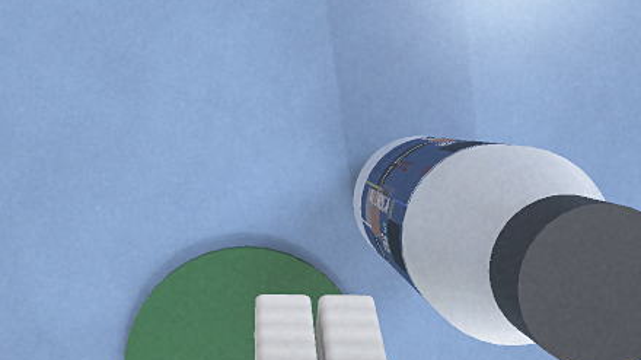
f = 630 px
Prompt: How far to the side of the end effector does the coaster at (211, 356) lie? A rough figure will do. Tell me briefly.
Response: For the coaster: 2 cm to the left.

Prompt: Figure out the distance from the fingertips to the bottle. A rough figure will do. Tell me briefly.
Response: The fingertips are 5 cm from the bottle.

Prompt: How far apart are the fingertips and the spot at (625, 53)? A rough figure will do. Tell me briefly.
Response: Approximately 20 cm.

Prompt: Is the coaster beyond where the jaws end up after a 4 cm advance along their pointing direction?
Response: Yes.

